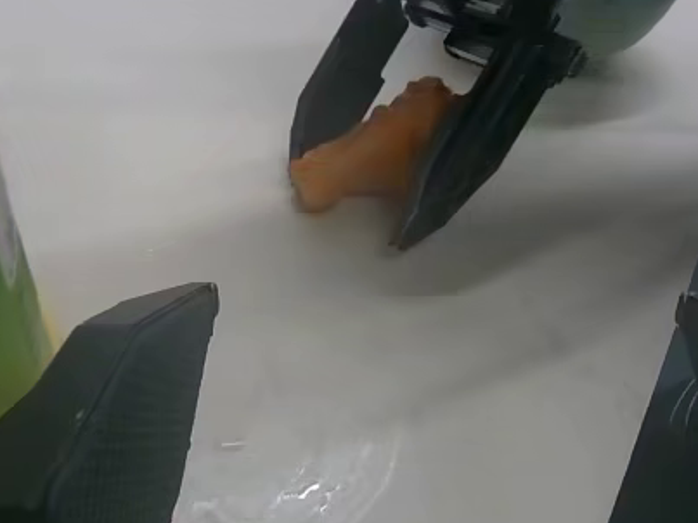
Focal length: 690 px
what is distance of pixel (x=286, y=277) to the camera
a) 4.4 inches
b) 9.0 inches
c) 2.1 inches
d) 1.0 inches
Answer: b
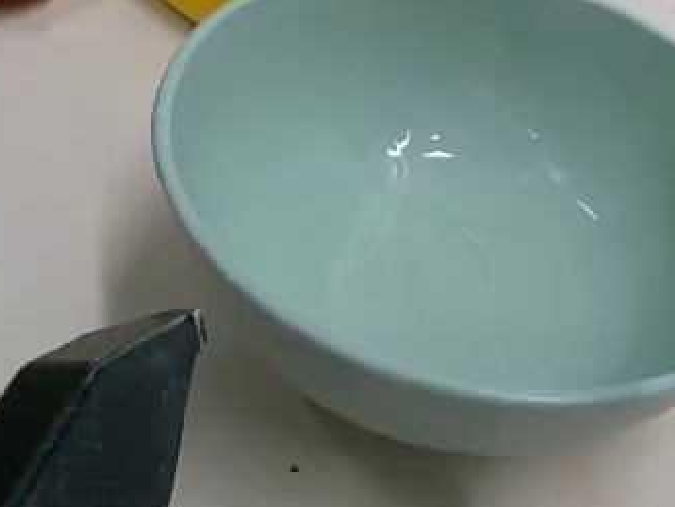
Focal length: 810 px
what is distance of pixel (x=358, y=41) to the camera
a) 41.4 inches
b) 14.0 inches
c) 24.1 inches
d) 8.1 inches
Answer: d
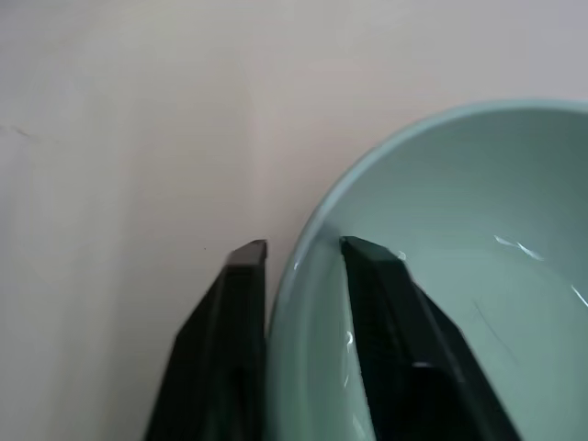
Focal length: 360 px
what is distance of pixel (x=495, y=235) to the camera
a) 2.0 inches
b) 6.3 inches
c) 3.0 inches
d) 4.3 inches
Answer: d
